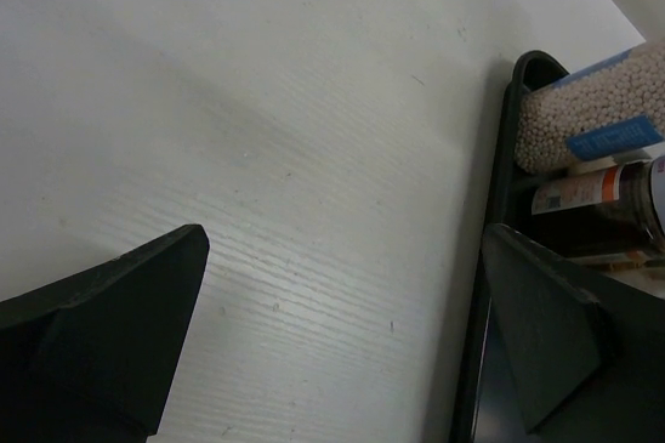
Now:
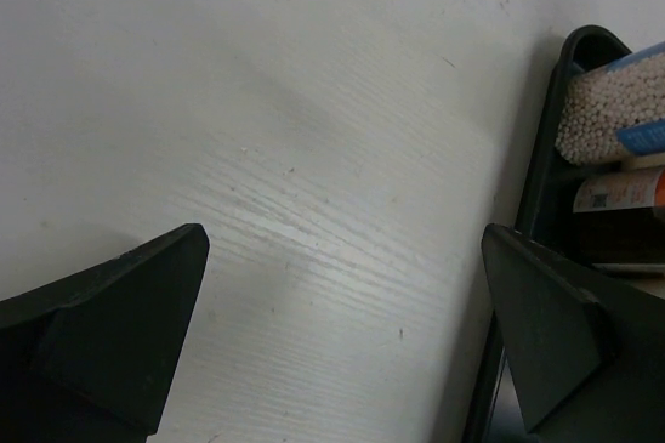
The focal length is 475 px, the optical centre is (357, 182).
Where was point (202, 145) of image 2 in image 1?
[206, 150]
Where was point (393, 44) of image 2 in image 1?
[370, 63]
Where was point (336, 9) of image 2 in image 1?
[320, 30]
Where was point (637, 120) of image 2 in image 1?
[583, 129]
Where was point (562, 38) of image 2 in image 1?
[512, 61]
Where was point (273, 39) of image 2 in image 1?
[266, 55]
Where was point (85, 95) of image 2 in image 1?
[98, 101]
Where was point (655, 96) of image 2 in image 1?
[596, 107]
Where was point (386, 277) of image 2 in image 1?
[375, 274]
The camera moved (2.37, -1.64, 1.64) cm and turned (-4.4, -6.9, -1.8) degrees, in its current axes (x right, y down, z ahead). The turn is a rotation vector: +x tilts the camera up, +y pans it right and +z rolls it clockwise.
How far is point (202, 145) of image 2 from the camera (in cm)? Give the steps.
Match in image 1: (206, 150)
Lens distortion: small
With the camera's turn undone = (206, 150) rotated by (4.4, 6.9, 1.8) degrees = (268, 111)
Shift in x = 268 - 202 = 66 px
Pixels from centre = 268 - 357 = -89 px
Depth = (focal length * move right - pixels from centre * move ahead) / shift = (475 * 2.37 - (-89) * 1.64) / 66 = (1125.75 - (-145.96)) / 66 = 1271.71 / 66 = 19.3 cm
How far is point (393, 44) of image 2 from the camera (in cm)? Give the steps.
Match in image 1: (370, 63)
Lens distortion: small
With the camera's turn undone = (370, 63) rotated by (4.4, 6.9, 1.8) degrees = (433, 23)
Shift in x = 433 - 393 = 40 px
Pixels from centre = 433 - 357 = 76 px
Depth = (focal length * move right - pixels from centre * move ahead) / shift = (475 * 2.37 - 76 * 1.64) / 40 = (1125.75 - 124.64) / 40 = 1001.11 / 40 = 25.0 cm
